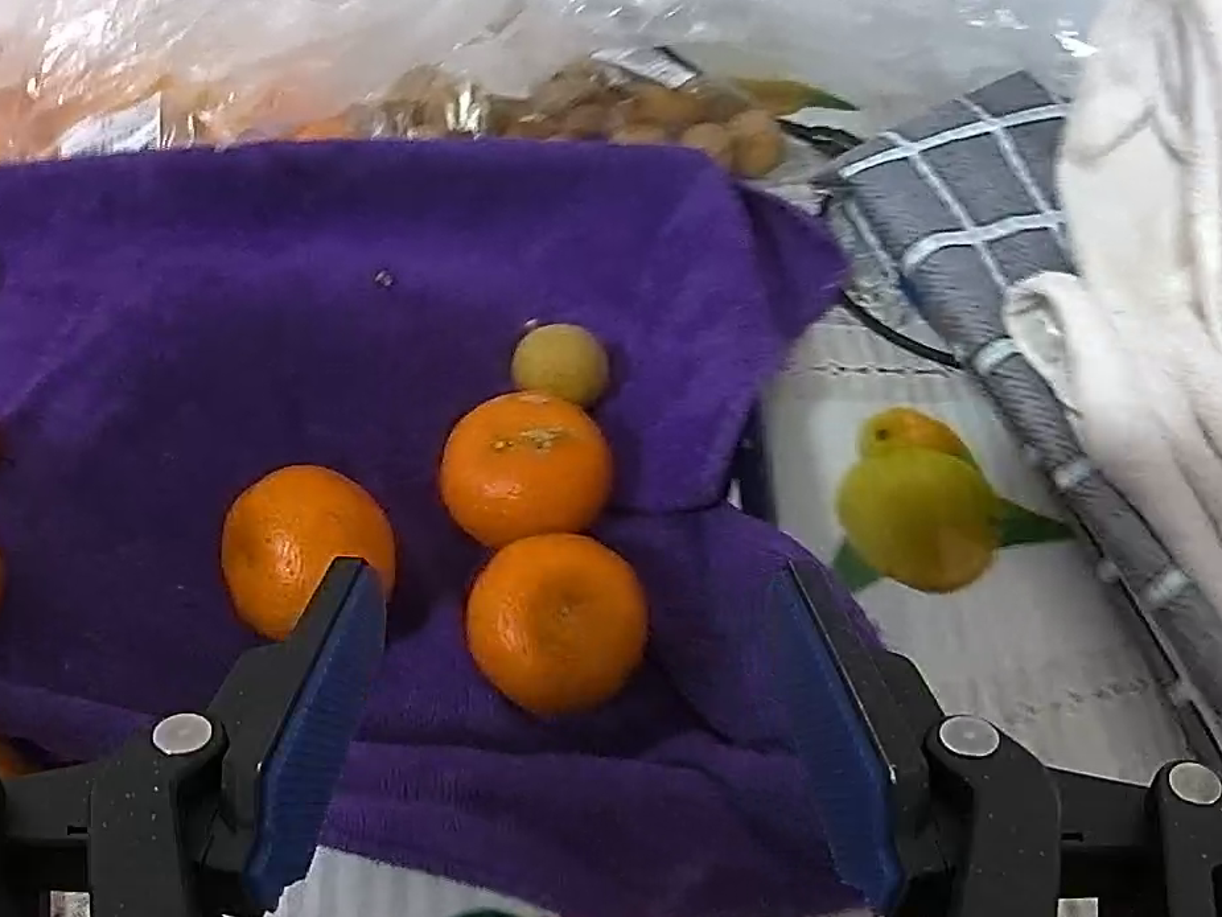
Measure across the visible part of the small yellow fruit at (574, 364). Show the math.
True span ≈ 2.6 cm
Opposite edges: (515, 348), (609, 375)
Span in pixels = √((609 − 515)² + (375 − 348)²) = 98 px
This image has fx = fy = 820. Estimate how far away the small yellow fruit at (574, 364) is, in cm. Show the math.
Distance from the camera = focal length × true span / span in pixels = 820 × 2.6 / 98 = 21.8 cm
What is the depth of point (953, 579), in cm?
20.1
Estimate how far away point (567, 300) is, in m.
0.264
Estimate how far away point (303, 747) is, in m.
0.076
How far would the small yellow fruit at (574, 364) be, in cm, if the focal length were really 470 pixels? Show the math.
Distance from the camera = focal length × true span / span in pixels = 470 × 2.6 / 98 = 12.5 cm
